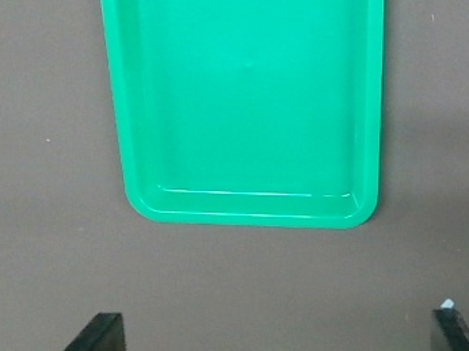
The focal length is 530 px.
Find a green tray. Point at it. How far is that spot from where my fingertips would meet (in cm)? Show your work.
Where the fingertips would meet: at (280, 346), depth ≈ 16.4 cm
Green tray: at (241, 48), depth ≈ 52.0 cm
Forward = object depth − fingertip depth = 52.0 − 16.4 = 35.6 cm
Right of the fingertips ≈ -6.0 cm
Down from the fingertips ≈ -16.1 cm
Distance = √(forward² + right² + down²) = √(35.6² + (-6.0)² + (-16.1)²) = 39.5 cm
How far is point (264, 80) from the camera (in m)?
0.528
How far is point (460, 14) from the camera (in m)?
0.490
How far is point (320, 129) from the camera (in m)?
0.537
